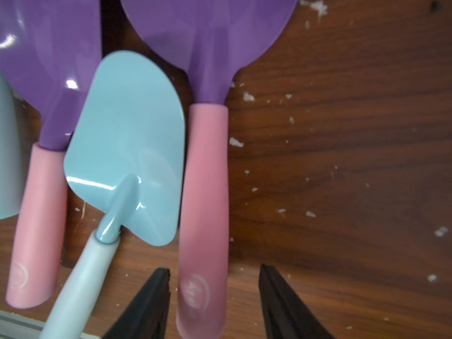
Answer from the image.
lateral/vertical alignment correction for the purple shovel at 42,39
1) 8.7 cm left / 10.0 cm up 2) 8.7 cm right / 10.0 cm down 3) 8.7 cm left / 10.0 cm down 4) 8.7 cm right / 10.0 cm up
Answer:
1
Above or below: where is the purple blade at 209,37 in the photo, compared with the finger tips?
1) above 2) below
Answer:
1
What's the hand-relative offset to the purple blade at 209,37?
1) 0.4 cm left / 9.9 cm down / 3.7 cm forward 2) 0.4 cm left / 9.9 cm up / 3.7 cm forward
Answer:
2
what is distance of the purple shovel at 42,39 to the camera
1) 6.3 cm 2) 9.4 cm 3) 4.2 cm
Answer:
2
